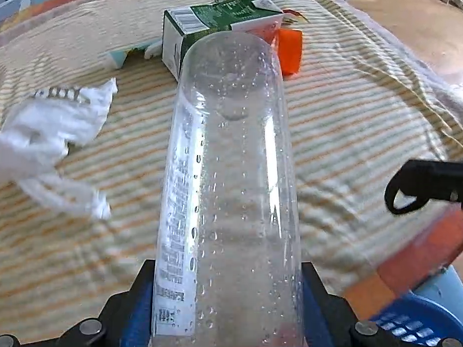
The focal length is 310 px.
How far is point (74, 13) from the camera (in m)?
0.354
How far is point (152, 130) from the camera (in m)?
0.244
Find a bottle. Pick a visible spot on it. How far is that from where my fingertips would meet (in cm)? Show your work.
Where the fingertips would meet: pixel (225, 270), depth: about 13.1 cm
Bottle: pixel (230, 195), depth: about 10.8 cm
Forward = object depth - fingertip depth = 10.8 - 13.1 = -2.3 cm
Right of the fingertips: about 0.2 cm
Down from the fingertips: about -3.3 cm
Distance = sqrt(forward^2 + right^2 + down^2) = sqrt((-2.3)^2 + 0.2^2 + (-3.3)^2) = 4.0 cm
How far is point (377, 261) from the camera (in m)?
0.200
